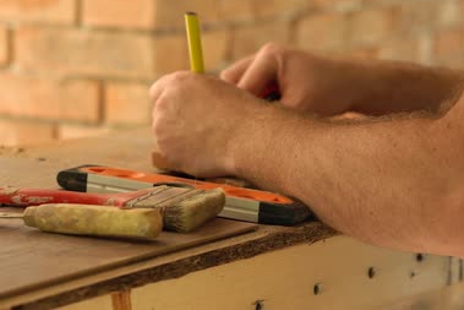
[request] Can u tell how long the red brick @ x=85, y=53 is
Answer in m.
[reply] From one end to the other, the red brick @ x=85, y=53 is roughly 0.21 meters.
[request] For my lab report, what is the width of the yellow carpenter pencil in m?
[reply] A gripper closing on the yellow carpenter pencil needs an opening of about 0.01 meters.
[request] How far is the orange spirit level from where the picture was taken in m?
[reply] The distance from the camera to the orange spirit level is 1.61 meters.
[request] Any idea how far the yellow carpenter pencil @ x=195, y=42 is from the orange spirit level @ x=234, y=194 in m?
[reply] The straight-line distance between the yellow carpenter pencil @ x=195, y=42 and the orange spirit level @ x=234, y=194 is 0.24 meters.
